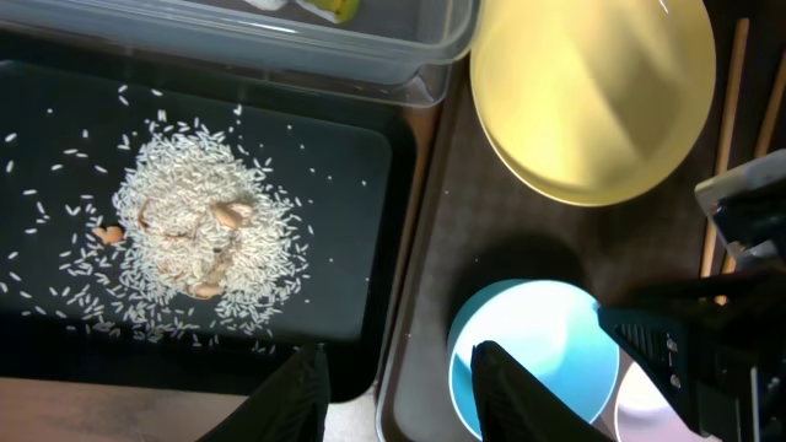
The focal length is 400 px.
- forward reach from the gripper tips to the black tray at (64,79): 18 cm
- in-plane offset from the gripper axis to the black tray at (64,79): Left: 20 cm, then up: 4 cm
